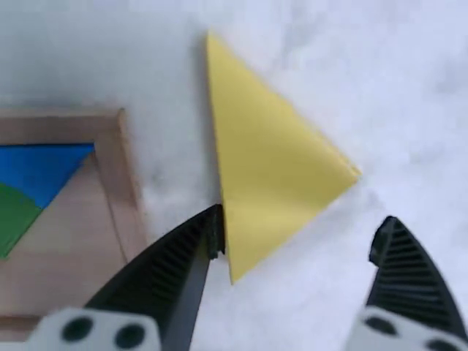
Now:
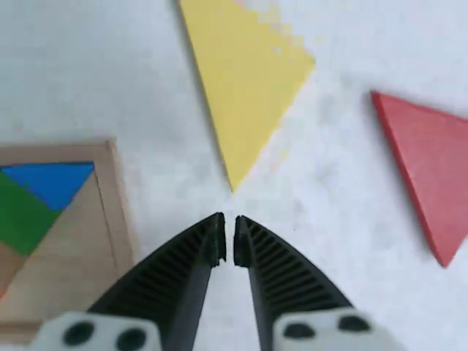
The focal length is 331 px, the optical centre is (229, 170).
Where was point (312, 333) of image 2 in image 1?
on the gripper
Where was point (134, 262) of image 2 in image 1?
hidden
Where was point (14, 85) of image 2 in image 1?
out of view
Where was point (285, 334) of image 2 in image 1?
on the gripper
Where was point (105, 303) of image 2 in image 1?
on the gripper
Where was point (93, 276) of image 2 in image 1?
[96, 270]
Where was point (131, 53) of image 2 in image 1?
out of view
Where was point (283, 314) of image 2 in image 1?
on the gripper
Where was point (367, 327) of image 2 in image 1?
on the gripper
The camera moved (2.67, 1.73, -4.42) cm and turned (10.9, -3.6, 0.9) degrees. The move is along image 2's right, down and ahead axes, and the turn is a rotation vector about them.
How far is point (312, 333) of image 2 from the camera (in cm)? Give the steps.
In image 1: it moves with the camera, so can't triangulate
Depth ≈ 7.3 cm
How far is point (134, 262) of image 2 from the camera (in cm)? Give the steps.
In image 1: hidden, so can't triangulate
Depth ≈ 19.2 cm
